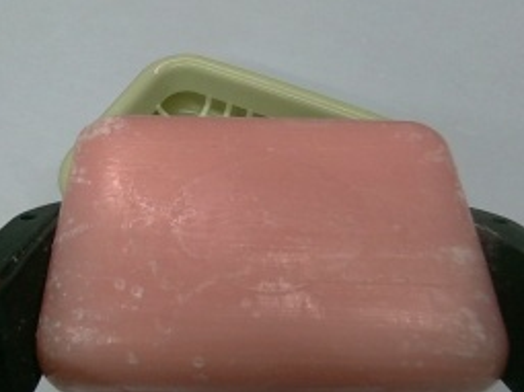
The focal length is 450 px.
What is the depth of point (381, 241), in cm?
7.5
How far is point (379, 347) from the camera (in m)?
0.07
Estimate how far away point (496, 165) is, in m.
0.18
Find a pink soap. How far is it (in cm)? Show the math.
Location: (270, 271)
Endpoints: (53, 254), (482, 260)
Size in the image = √((482 − 53)² + (260 − 254)²) = 429 px
Physical size ≈ 7.3 cm
Distance from the camera = focal length × physical size ÷ size in the image = 450 × 7.3 ÷ 429 = 7.7 cm
